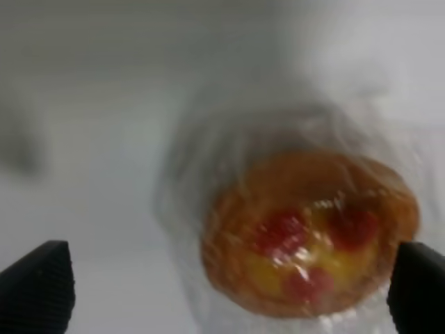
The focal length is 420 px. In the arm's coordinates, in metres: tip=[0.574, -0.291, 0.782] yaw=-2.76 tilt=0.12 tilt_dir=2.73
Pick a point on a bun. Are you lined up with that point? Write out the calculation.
Bun: at (310, 233)
Where the gripper would land: (231, 244)
Error right in the picture ~ 0.024 m
Error up in the picture ~ 0.004 m
Picture right, in the arm's axes = (cos(yaw), sin(yaw)) = (cos(-2.76), sin(-2.76)) = (-0.928, -0.372)
Picture up, in the arm's axes = (-sin(yaw), cos(yaw)) = (0.372, -0.928)
Move = error right * picture right + error up * picture up = 0.024 * (-0.928, -0.372) + 0.004 * (0.372, -0.928) = (-0.021, -0.013) m
Goal = tip + move = (0.574, -0.291) + (-0.021, -0.013) = (0.553, -0.304) m
Distance to move = sqrt((-0.021)**2 + (-0.013)**2) = 0.025 m
Lined up (within 0.02 m)? 0.025 >= 0.02, so no
